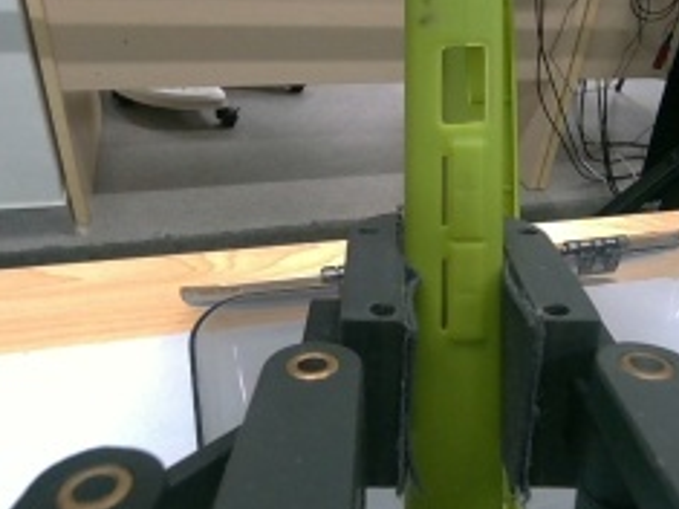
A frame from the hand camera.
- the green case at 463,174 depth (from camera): 90 mm
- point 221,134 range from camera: 1895 mm
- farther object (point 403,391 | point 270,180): Point 270,180
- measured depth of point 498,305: 91 mm
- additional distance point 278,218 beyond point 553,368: 1487 mm
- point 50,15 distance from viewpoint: 1194 mm
